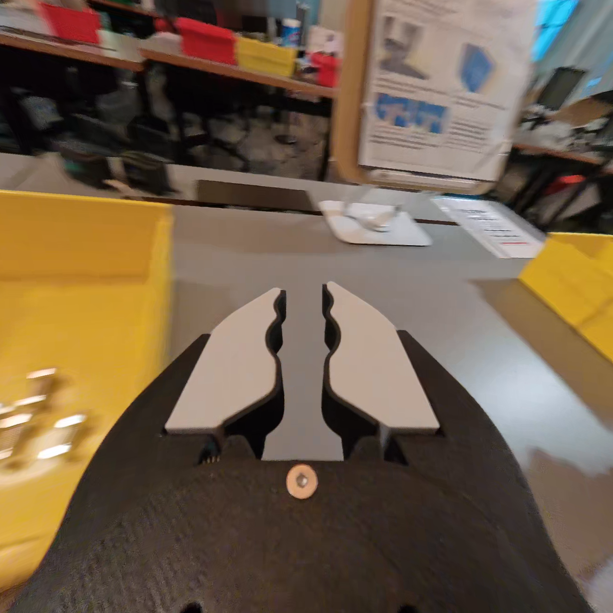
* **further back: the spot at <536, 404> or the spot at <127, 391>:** The spot at <536, 404>.
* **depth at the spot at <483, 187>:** 48 centimeters.
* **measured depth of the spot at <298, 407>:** 27 centimeters.
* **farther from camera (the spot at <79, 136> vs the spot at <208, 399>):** The spot at <79, 136>.
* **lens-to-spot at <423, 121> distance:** 39 centimeters.
